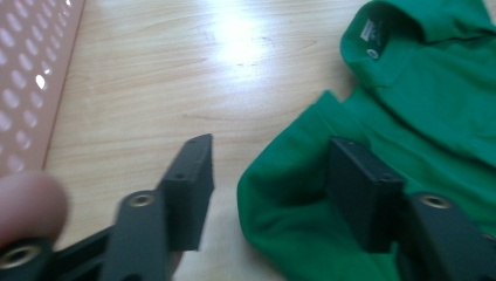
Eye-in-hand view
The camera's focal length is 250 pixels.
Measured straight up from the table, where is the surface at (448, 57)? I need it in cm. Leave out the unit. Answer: 1.9
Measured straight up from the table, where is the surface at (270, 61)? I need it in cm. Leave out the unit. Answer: 0.0
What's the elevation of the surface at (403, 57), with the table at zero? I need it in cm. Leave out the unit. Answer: 1.6
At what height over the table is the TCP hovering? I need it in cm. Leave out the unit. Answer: 3.6
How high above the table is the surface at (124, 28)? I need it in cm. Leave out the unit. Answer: 0.0
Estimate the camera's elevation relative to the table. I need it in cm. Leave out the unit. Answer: 13.4
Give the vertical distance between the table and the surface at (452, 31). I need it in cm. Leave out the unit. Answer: 2.6
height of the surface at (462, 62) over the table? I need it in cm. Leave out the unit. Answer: 1.8
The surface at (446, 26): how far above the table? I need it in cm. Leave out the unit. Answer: 3.0
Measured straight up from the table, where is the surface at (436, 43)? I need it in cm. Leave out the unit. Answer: 1.9
